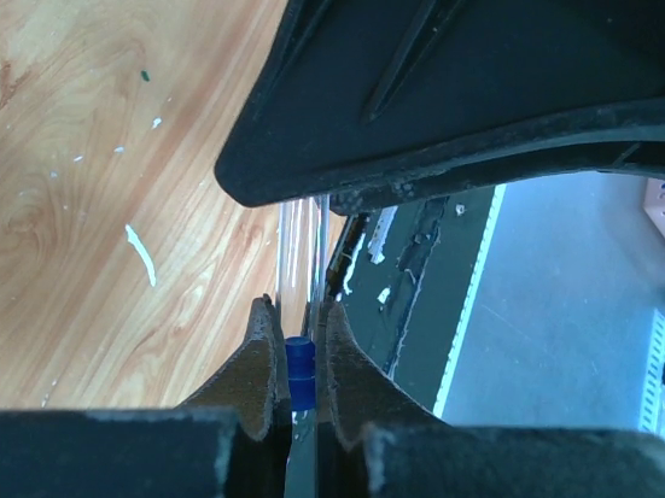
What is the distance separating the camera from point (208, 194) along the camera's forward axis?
291mm

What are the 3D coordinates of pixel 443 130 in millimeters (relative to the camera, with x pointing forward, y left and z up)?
(91, -19, 21)

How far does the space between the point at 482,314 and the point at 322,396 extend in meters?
0.382

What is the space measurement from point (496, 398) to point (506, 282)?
0.328 feet

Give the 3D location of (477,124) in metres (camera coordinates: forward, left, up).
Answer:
(0.088, -0.024, 0.021)

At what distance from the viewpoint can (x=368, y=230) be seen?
370mm

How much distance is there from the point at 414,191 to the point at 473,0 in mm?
69

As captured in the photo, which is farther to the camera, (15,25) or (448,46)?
(15,25)

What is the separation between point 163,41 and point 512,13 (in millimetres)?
243

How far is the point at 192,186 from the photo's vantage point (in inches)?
11.24

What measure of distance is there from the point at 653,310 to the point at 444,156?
2.300 feet

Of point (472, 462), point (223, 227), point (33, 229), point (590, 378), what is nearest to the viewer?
point (472, 462)

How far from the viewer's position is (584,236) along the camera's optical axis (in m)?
0.566

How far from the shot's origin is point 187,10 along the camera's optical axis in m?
0.291

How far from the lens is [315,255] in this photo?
0.436 feet

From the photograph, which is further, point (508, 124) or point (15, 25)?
point (15, 25)

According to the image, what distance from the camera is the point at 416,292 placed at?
1.278 ft

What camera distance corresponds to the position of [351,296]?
0.354m

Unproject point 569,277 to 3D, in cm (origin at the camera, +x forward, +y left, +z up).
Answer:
(54.0, -24.0, -2.9)

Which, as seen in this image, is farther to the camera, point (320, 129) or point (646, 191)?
point (646, 191)

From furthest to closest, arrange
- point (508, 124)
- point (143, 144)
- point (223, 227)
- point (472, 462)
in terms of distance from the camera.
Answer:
point (223, 227) → point (143, 144) → point (508, 124) → point (472, 462)

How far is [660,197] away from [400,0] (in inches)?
27.32

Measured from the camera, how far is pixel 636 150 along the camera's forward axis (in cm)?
13.5
